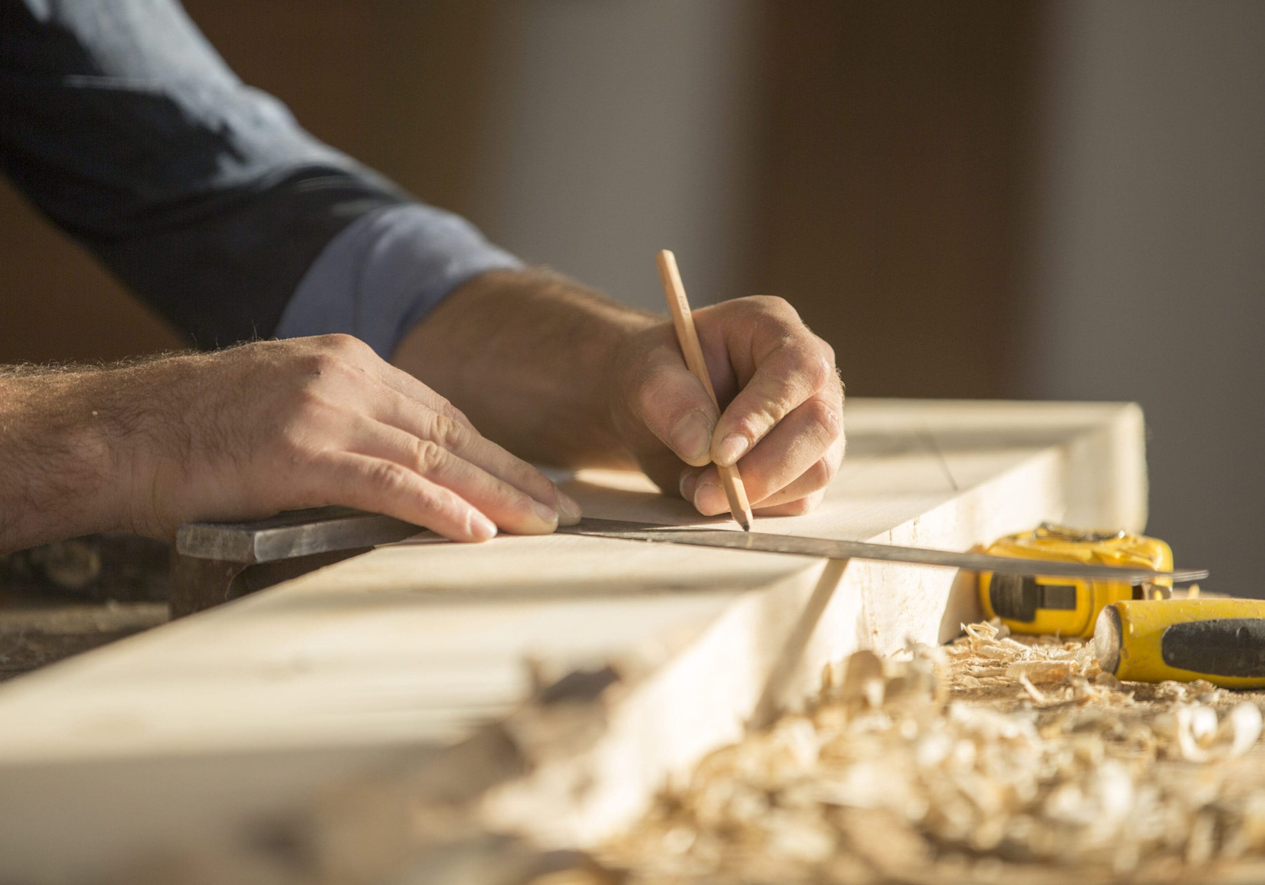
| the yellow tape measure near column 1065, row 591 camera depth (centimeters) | 70.7 |
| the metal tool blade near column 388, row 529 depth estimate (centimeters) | 69.5 |
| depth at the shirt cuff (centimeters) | 95.6 |
